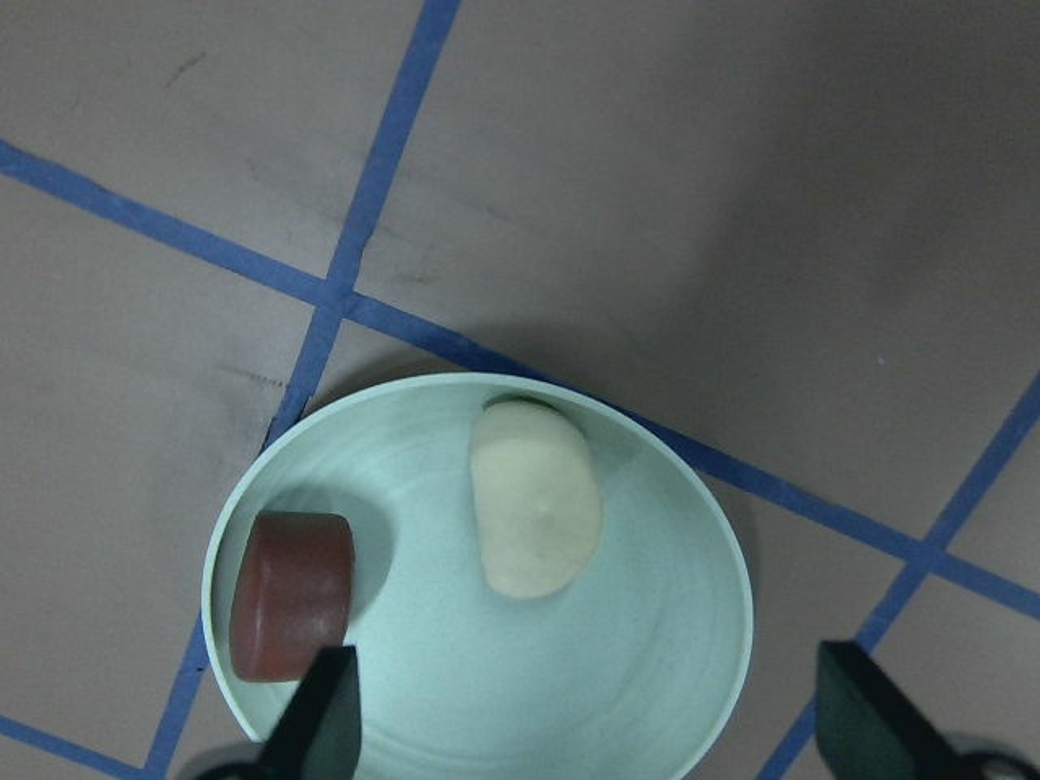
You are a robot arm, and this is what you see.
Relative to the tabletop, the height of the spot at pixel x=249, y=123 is 0 centimeters.
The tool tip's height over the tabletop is 12 centimeters.
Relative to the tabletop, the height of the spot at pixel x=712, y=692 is 2 centimeters.
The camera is 26 centimeters above the tabletop.
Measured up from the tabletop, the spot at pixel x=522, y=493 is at 4 centimeters.
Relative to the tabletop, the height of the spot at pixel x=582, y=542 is 4 centimeters.
